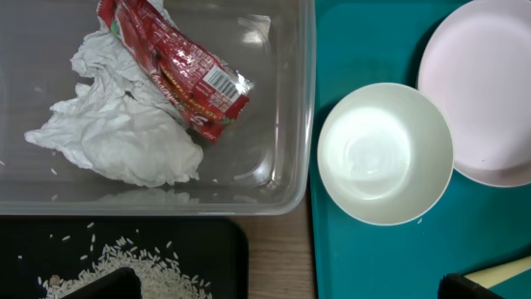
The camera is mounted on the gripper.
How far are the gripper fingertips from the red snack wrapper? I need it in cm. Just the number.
20.8
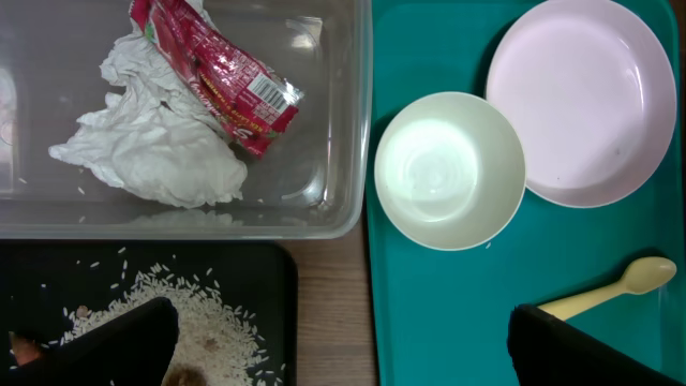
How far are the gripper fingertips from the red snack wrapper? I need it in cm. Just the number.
20.8
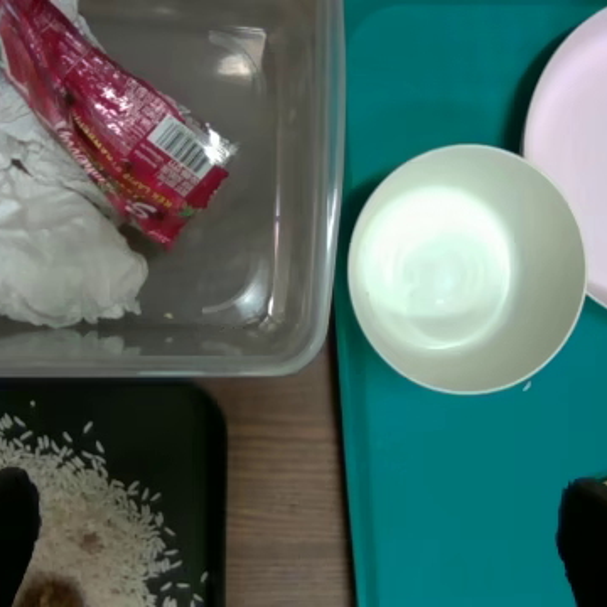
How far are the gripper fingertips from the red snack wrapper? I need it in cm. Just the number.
21.0
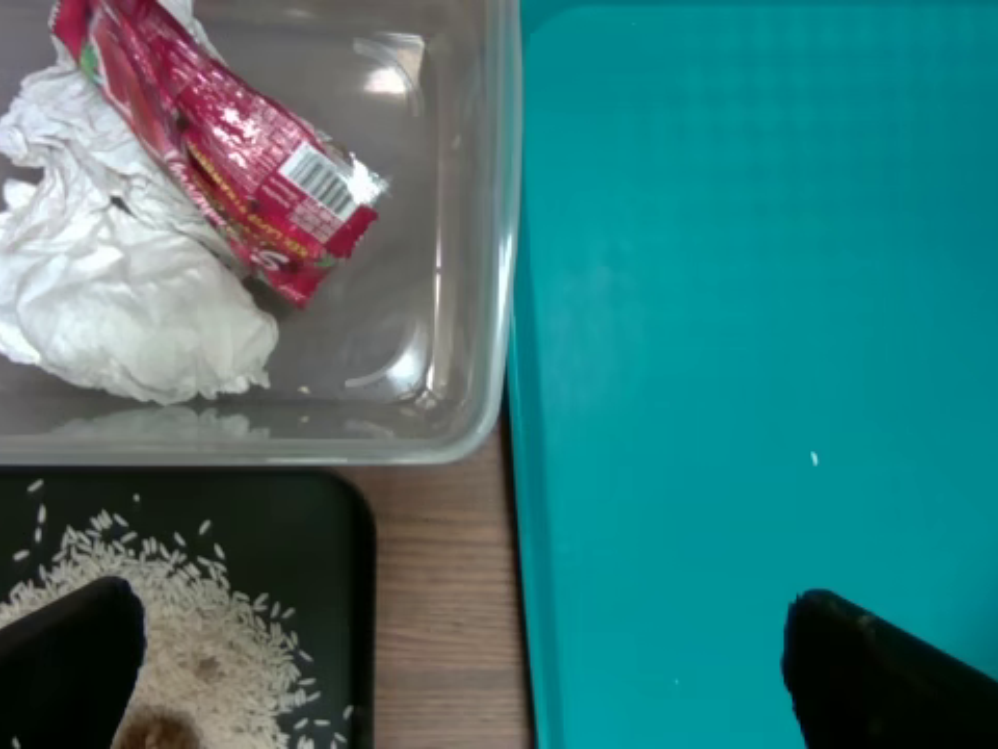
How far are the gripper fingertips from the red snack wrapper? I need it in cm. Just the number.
20.9
